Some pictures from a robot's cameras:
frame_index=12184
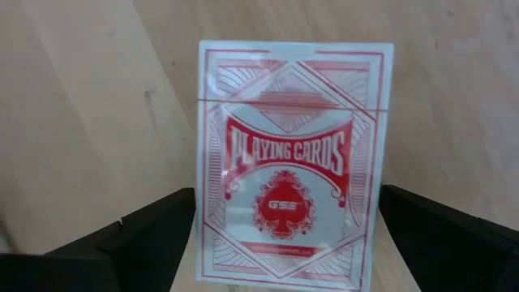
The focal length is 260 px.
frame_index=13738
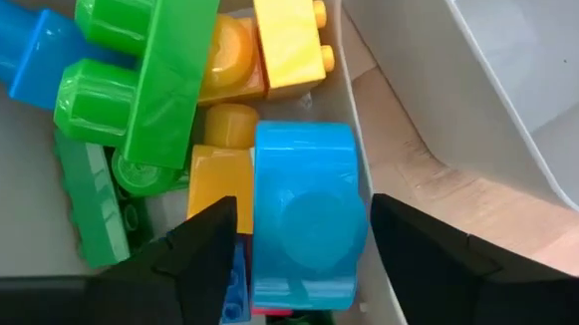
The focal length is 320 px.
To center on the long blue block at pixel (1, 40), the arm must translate left.
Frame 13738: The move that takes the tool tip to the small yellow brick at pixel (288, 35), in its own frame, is 0 inches left, 2 inches up and 1 inch forward.
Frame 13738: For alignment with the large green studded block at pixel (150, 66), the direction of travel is left.
